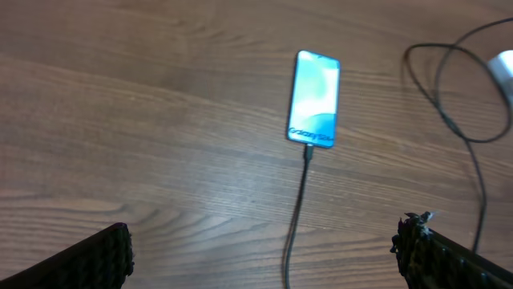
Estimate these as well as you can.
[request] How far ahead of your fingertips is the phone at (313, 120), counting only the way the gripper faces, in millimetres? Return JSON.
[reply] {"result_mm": 304}
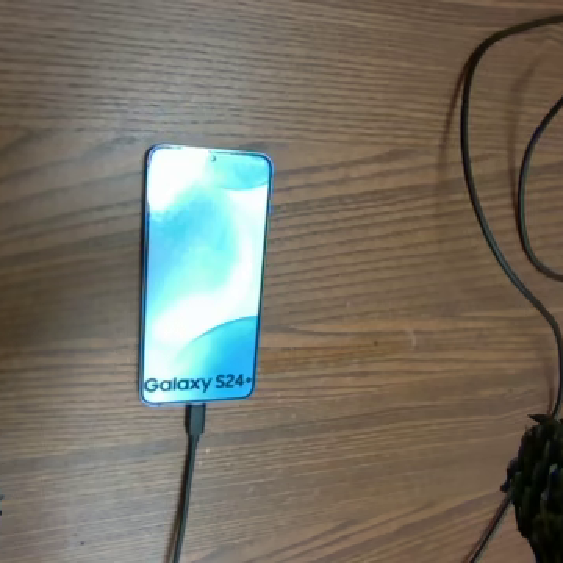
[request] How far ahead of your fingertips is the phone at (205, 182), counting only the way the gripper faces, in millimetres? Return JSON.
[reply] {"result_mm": 223}
